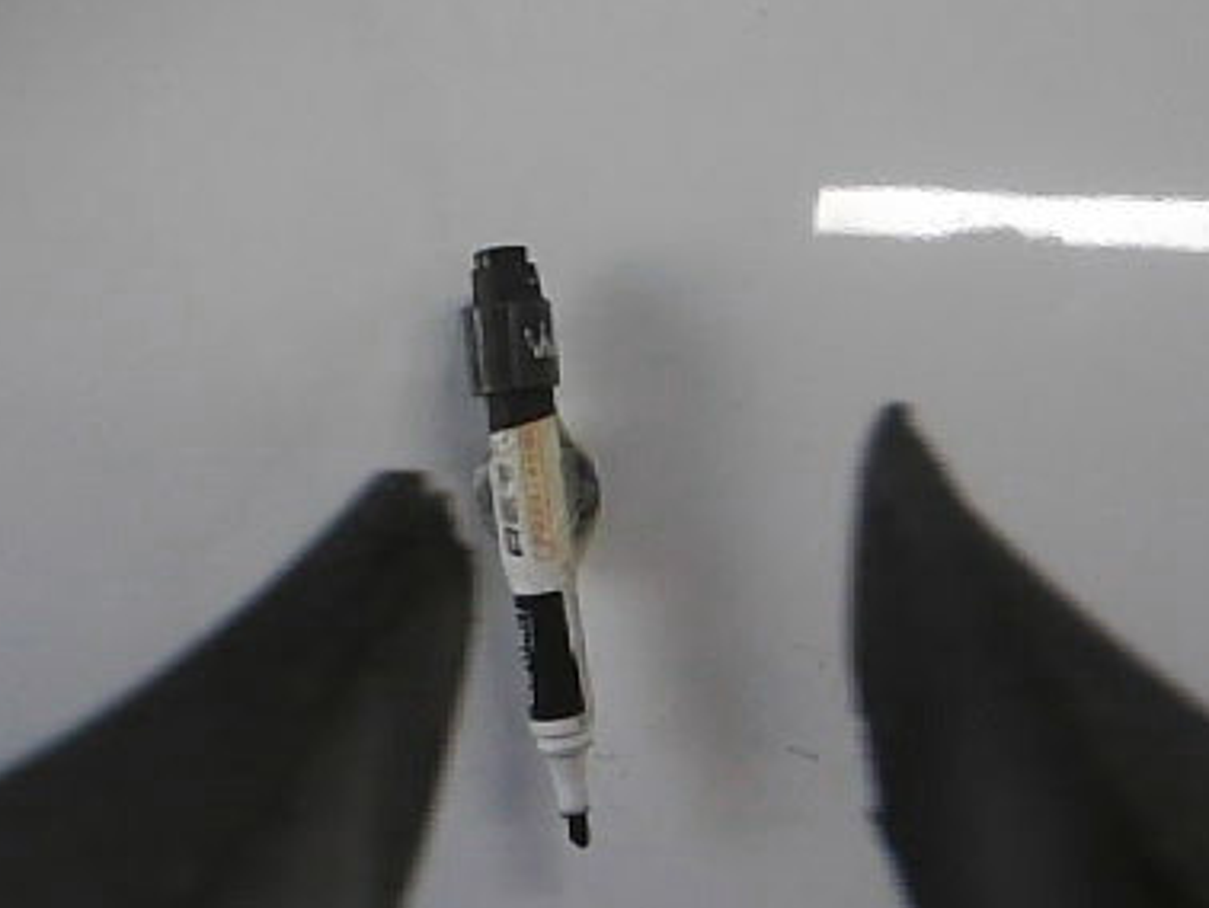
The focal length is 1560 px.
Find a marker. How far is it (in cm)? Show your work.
Location: (542, 477)
Edges: (507, 249), (586, 845)
Apparent size = sqrt((586 - 507)^2 + (845 - 249)^2) = 601 px
Real size ≈ 14.4 cm
Distance from the camera = focal length * real size / apparent size = 1560 * 14.4 / 601 = 37.4 cm
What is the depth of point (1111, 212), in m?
0.39
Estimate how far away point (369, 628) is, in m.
0.09
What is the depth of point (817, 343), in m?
0.39
